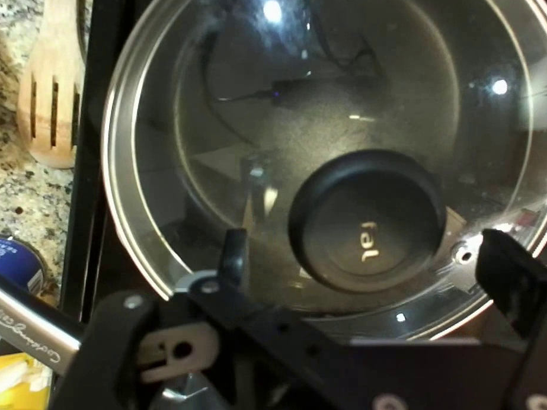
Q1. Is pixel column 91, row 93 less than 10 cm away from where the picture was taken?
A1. No

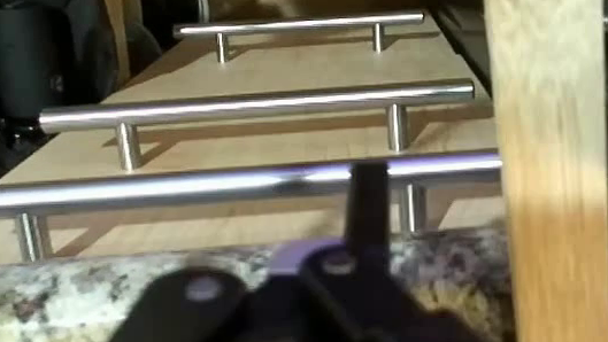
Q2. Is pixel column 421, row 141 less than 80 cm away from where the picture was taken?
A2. Yes

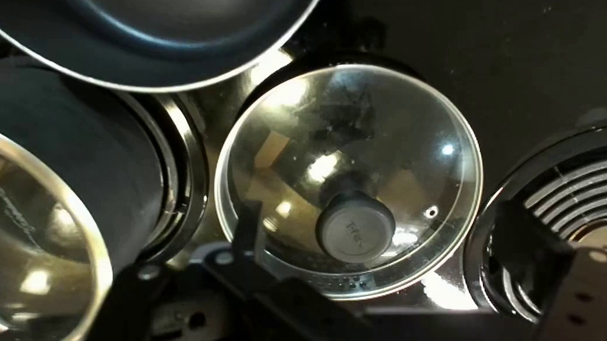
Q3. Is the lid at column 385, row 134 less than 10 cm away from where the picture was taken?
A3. No

